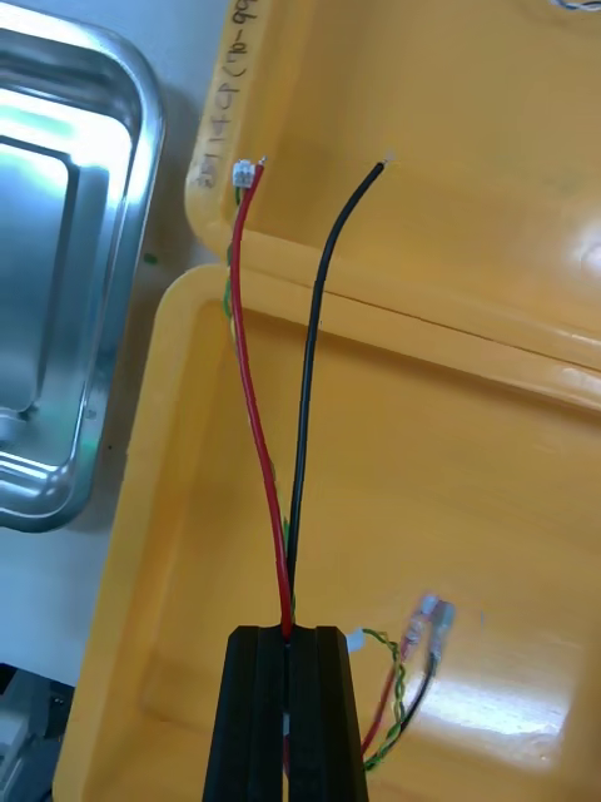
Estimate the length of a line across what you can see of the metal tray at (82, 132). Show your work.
Actual size ≈ 23.5 cm
Edges: (82, 25), (82, 506)
Apparent size = 506 - 25 = 481 px
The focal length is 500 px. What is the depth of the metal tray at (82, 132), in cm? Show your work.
Depth = focal length · actual size / apparent size = 500 · 23.5 / 481 = 24.4 cm
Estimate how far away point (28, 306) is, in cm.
28.0
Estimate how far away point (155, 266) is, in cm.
27.1
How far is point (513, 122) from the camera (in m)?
0.241
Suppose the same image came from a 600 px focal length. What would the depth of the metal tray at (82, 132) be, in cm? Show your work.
Depth = focal length · actual size / apparent size = 600 · 23.5 / 481 = 29.3 cm
